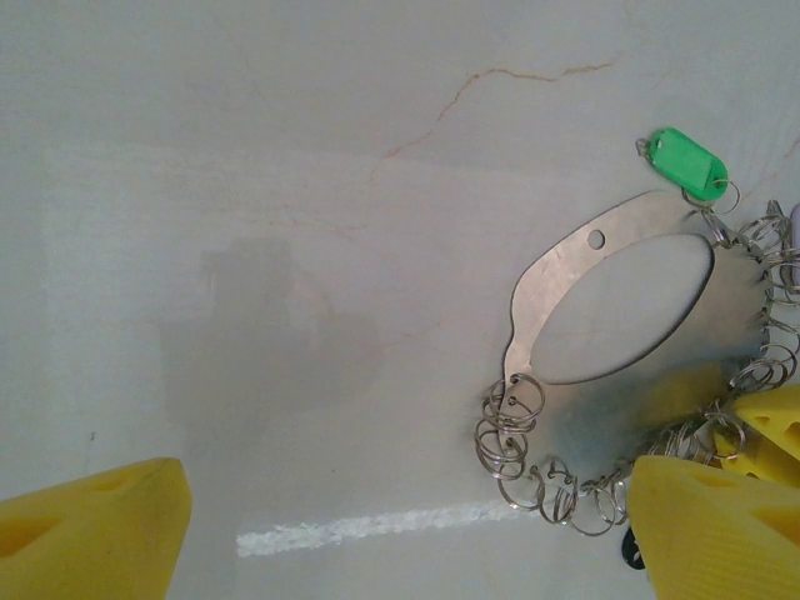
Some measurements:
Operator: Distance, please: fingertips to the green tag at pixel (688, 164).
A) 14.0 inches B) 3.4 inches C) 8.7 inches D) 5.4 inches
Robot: C
